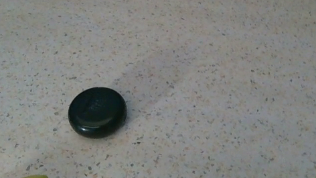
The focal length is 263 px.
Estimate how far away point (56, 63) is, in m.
0.281
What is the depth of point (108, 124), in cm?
21.4
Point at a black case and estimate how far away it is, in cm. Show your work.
Location: (97, 112)
Endpoints: (68, 112), (126, 112)
Size in pixels = 126 - 68 = 58 px
Real size: about 4.8 cm
Distance = focal length * real size / size in pixels = 263 * 4.8 / 58 = 21.8 cm
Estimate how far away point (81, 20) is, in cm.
33.1
